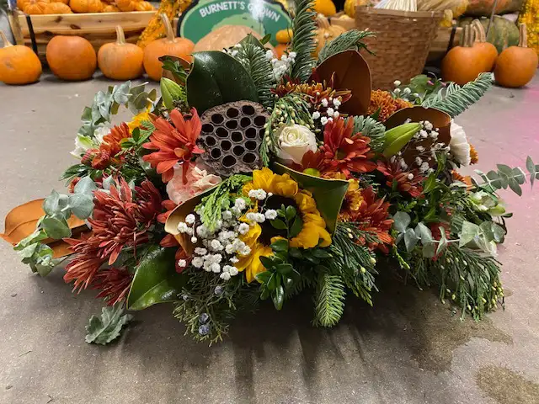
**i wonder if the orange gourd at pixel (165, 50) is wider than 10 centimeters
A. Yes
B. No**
A

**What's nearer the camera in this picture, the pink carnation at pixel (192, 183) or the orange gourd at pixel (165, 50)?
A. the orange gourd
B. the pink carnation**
B

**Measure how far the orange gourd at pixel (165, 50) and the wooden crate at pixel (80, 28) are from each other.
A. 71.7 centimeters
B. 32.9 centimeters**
B

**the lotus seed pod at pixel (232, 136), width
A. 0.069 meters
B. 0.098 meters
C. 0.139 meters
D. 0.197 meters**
B

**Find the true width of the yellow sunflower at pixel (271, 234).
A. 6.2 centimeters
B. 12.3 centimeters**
B

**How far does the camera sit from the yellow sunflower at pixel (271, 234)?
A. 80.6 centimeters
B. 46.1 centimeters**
A

